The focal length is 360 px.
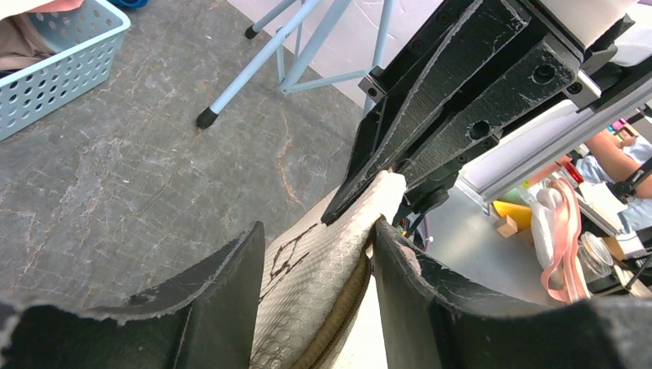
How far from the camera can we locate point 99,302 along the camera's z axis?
11.44 inches

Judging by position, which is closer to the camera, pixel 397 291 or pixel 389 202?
pixel 397 291

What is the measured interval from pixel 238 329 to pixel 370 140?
0.448 feet

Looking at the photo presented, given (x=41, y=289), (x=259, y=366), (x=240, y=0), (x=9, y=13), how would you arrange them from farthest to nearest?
(x=240, y=0) → (x=9, y=13) → (x=41, y=289) → (x=259, y=366)

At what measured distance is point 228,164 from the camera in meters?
0.457

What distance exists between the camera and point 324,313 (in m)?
0.130

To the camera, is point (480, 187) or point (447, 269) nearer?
point (447, 269)

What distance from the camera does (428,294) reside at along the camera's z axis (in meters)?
0.077

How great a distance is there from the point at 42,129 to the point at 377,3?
573 millimetres

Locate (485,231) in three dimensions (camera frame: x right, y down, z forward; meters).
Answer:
(0.322, 0.095, 0.735)

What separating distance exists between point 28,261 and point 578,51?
0.379 m

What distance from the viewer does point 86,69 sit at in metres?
0.362

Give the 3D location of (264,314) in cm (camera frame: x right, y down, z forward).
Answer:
(-2.5, 5.2, 14.6)

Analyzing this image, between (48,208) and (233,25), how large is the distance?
47.6 cm

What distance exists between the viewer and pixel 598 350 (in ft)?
0.106

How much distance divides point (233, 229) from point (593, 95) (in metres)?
0.343

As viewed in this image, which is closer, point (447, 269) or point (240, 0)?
point (447, 269)

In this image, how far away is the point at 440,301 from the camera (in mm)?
70

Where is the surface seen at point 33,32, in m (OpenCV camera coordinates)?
(-0.292, -0.152, 0.354)

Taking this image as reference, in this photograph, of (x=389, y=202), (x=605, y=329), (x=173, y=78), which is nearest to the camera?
(x=605, y=329)

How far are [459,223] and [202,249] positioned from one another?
0.503m

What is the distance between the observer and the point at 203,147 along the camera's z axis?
0.449 metres

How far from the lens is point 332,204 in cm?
17.6
